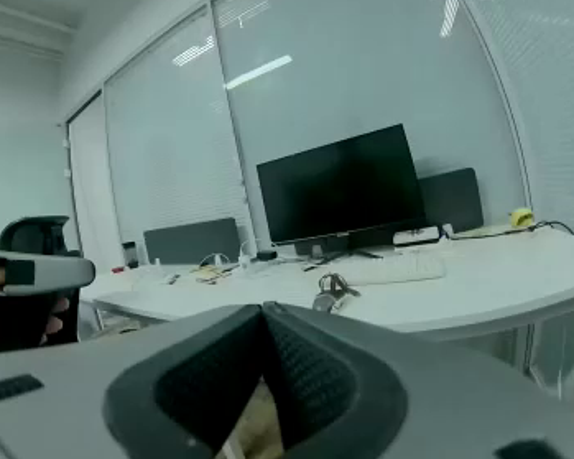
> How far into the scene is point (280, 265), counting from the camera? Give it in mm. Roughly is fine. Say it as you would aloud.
One thousand one hundred twenty-six millimetres
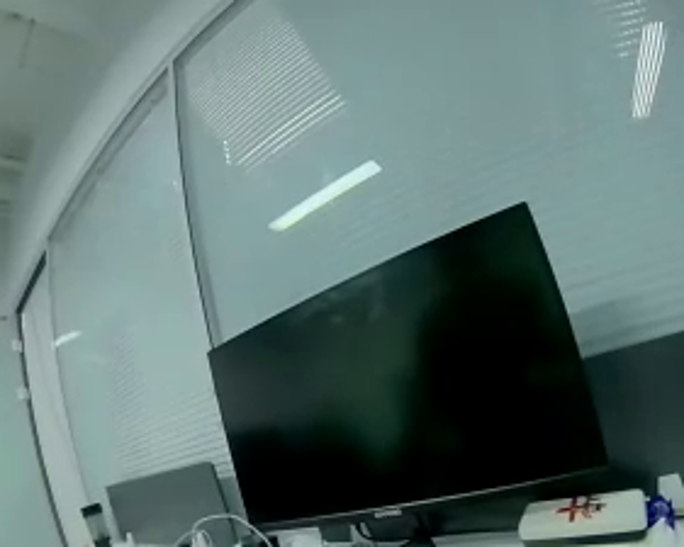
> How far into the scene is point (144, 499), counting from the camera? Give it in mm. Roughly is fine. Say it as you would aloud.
One thousand eighteen millimetres
